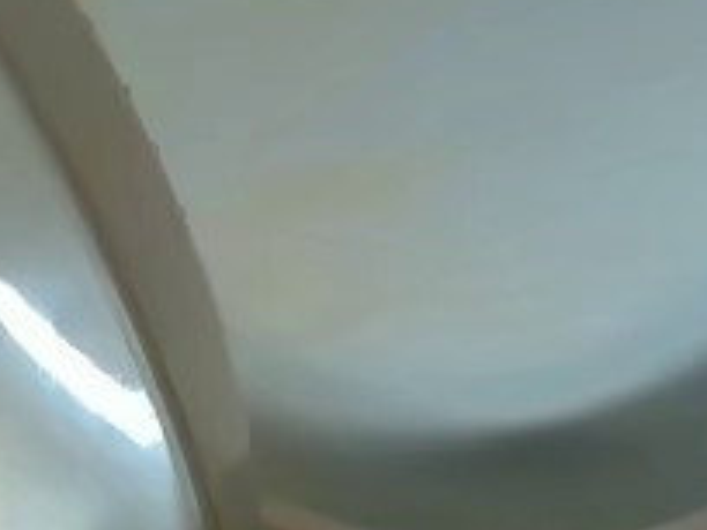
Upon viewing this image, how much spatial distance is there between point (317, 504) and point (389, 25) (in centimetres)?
11.2

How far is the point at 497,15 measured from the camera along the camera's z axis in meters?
0.208

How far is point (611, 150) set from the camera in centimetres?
21.6

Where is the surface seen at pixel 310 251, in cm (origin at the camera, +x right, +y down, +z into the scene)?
(-1.0, -0.3, 23.7)

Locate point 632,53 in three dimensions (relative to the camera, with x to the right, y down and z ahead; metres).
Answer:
(0.050, -0.039, 0.207)

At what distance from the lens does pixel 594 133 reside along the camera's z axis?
215 mm

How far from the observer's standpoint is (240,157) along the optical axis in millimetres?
230

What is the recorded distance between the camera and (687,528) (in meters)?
0.251

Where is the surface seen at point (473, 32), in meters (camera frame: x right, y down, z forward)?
(0.022, -0.043, 0.210)

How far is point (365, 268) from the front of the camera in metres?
0.236

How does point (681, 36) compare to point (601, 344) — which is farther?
point (601, 344)

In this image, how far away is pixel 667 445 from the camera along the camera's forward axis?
241 mm

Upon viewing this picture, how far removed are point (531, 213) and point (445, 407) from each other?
4.8 cm

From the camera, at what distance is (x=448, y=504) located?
0.835 feet

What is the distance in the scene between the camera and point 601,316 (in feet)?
0.762

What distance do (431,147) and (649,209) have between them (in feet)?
0.140

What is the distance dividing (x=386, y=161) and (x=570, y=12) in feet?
0.149

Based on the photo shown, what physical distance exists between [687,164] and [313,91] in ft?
0.235
